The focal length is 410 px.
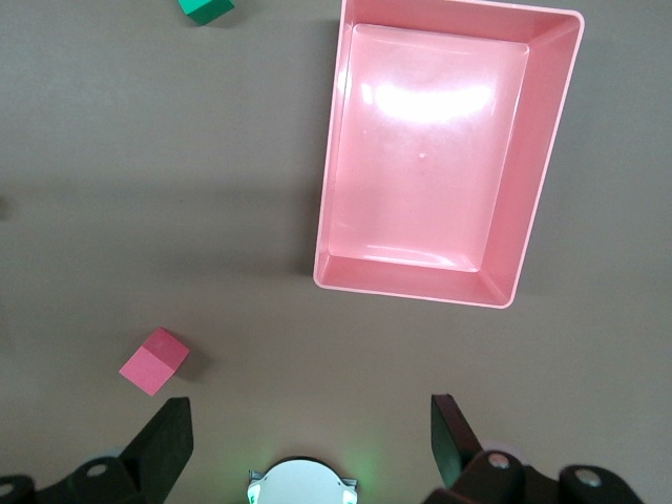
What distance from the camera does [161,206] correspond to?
0.564 meters

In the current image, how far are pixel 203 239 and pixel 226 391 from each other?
0.827ft

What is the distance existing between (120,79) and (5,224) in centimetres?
27.6

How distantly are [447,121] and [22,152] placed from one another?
572 mm

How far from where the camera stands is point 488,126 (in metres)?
0.518

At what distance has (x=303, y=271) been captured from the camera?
586mm

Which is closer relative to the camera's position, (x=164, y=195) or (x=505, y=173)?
(x=505, y=173)

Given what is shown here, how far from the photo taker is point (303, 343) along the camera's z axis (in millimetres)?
620

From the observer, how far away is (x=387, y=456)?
67.9 cm

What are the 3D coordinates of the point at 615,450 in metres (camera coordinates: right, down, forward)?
(0.455, 0.324, 0.660)

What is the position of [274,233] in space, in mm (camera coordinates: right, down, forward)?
(-89, -28, 571)

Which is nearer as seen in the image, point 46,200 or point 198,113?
point 198,113

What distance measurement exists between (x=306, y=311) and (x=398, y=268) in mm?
152

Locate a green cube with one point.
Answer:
(206, 9)

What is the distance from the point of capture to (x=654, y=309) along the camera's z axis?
0.584 m

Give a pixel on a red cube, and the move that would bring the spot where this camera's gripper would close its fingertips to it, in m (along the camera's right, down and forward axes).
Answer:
(154, 359), offset (-0.250, 0.091, 0.410)

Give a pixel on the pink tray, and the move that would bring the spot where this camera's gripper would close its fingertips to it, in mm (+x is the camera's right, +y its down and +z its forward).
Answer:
[331, 156], offset (3, -171, 303)

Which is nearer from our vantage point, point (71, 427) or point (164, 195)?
point (164, 195)

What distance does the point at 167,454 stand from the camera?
5.02 inches

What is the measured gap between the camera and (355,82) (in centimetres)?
50.8
